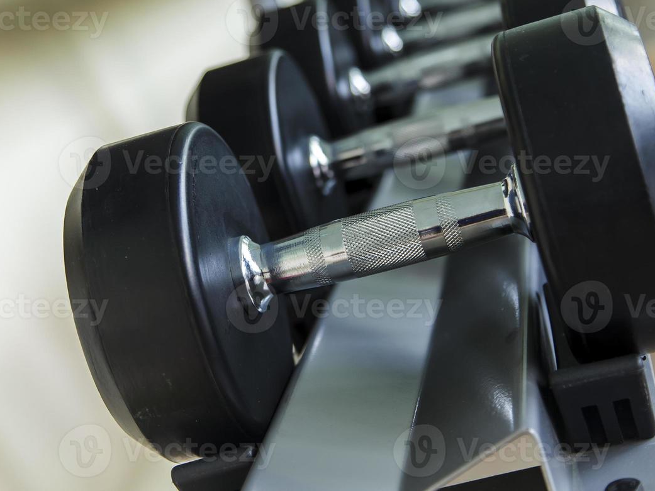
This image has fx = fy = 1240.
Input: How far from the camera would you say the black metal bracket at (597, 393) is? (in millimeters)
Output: about 531 mm
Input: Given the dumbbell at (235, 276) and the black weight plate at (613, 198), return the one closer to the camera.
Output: the black weight plate
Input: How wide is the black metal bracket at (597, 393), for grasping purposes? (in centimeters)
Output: about 5.0 cm
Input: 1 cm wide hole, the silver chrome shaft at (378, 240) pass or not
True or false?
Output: false
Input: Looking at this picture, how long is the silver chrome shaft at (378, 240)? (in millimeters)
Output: about 144 mm
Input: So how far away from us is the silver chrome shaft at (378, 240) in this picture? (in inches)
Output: about 23.5 in
